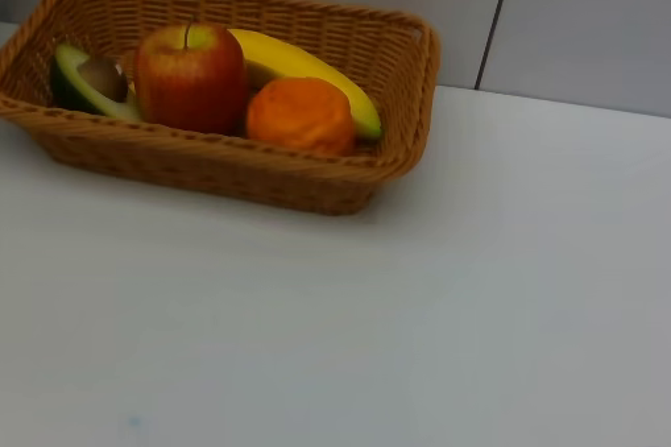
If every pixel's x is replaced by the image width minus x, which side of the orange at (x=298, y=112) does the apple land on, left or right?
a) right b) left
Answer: a
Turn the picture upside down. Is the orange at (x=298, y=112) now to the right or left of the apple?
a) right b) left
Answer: b
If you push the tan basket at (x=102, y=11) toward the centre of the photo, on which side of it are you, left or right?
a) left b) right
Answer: a
